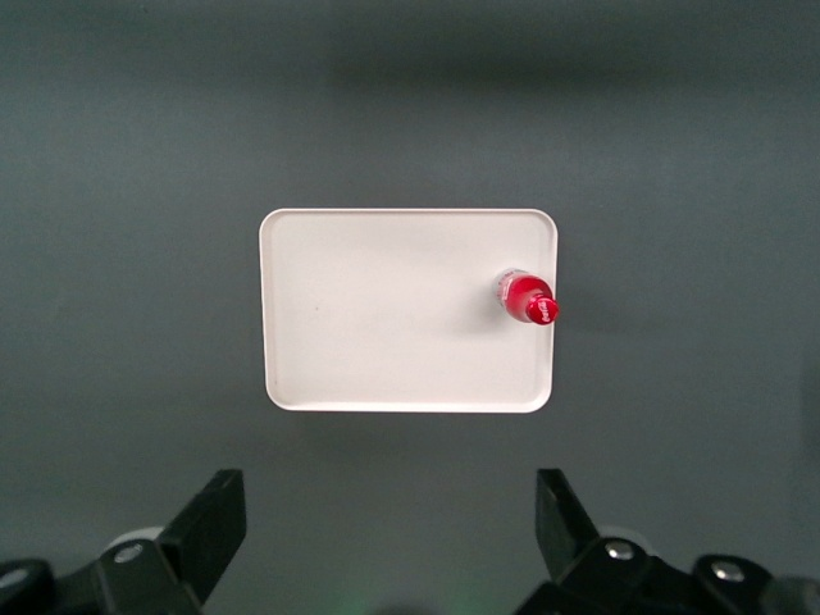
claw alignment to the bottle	Right: 11.8 cm, up: 2.2 cm.
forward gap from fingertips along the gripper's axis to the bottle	34.7 cm.
